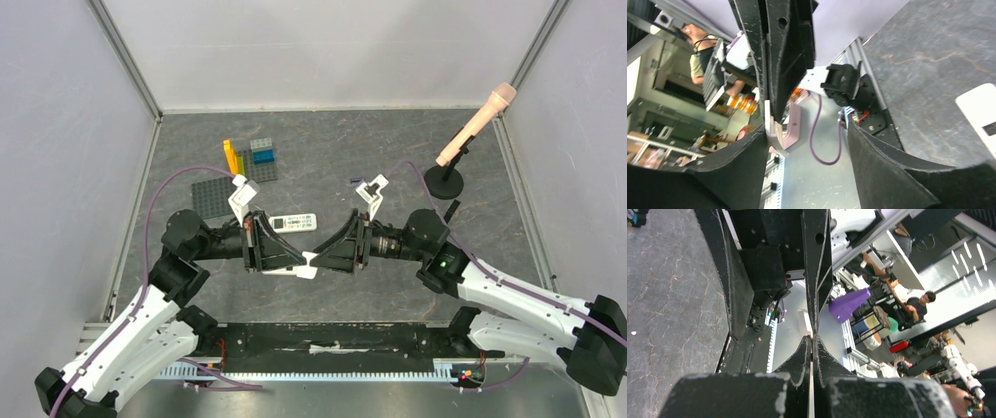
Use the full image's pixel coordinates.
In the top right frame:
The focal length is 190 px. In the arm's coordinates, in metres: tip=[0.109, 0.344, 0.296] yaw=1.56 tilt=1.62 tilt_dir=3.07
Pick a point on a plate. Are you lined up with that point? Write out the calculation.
Plate: pixel (772, 126)
Spot straight below the gripper: (956, 200)
Gap right in the image ≈ -0.015 m
Gap up in the image ≈ -0.002 m
Image right, in the arm's axes = (cos(yaw), sin(yaw)) = (cos(1.56), sin(1.56)) = (0.011, 1.000)
Image up, in the arm's axes = (-sin(yaw), cos(yaw)) = (-1.000, 0.011)
Move = gap right · image right + gap up · image up = -0.015 · (0.011, 1.000) + (-0.002) · (-1.000, 0.011) = (0.002, -0.015) m
Goal = tip + move = (0.109, 0.344) + (0.002, -0.015) = (0.111, 0.329) m
Distance to move = √(0.002² + (-0.015)²) = 0.015 m
Lined up (within 0.02 m)? 0.015 < 0.02, so yes
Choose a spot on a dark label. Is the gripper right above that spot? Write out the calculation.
Dark label: pixel (990, 128)
Spot straight below the gripper: (956, 200)
Gap right in the image ≈ 0.090 m
Gap up in the image ≈ 0.071 m
Image right, in the arm's axes = (cos(yaw), sin(yaw)) = (cos(1.56), sin(1.56)) = (0.011, 1.000)
Image up, in the arm's axes = (-sin(yaw), cos(yaw)) = (-1.000, 0.011)
Move = gap right · image right + gap up · image up = 0.090 · (0.011, 1.000) + 0.071 · (-1.000, 0.011) = (-0.070, 0.091) m
Goal = tip + move = (0.109, 0.344) + (-0.070, 0.091) = (0.039, 0.435) m
Distance to move = √((-0.070)² + 0.091²) = 0.115 m
Lined up (within 0.02 m)? 0.115 ≥ 0.02, so no
